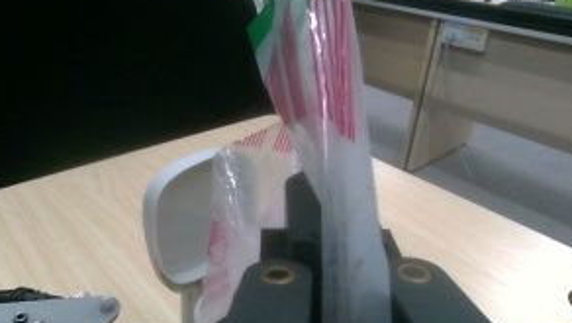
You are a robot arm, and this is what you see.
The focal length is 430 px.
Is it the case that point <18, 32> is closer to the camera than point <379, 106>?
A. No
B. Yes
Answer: B.
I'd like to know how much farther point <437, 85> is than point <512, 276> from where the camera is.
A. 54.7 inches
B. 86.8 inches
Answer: A.
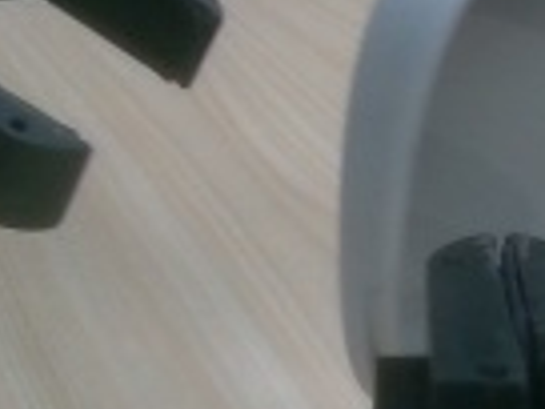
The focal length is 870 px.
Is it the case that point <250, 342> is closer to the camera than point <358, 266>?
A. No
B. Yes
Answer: A.
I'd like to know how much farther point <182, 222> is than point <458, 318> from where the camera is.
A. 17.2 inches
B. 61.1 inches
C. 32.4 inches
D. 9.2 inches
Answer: D.
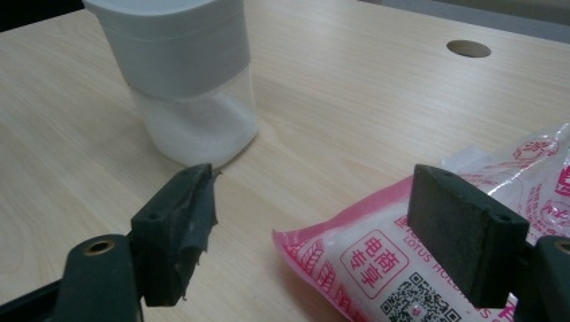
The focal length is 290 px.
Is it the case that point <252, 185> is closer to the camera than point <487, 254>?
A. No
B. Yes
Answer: A.
